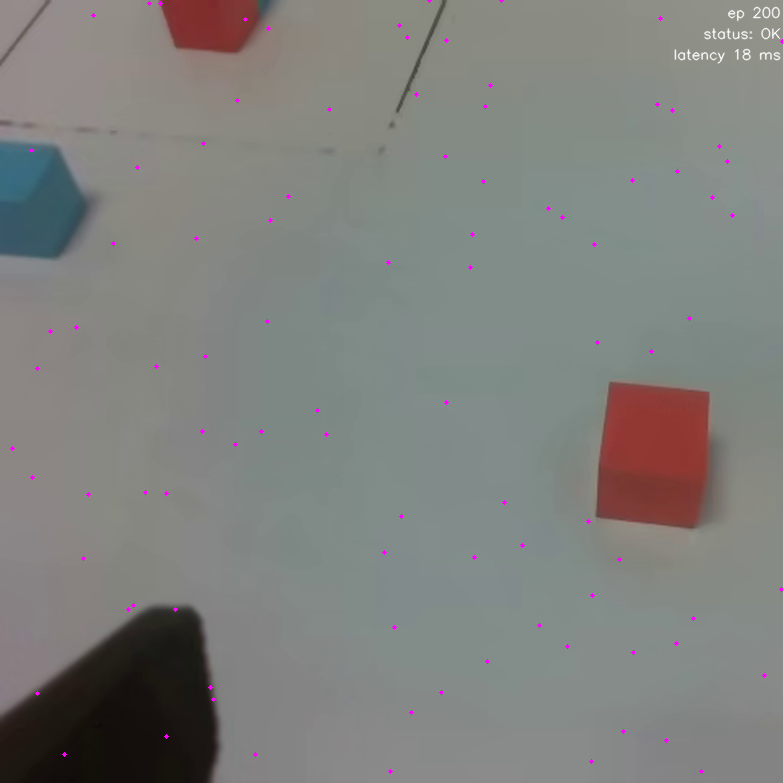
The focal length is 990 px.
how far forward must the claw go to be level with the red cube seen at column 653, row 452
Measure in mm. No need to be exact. 235 mm
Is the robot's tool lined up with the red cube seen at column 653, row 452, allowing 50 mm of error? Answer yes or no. no
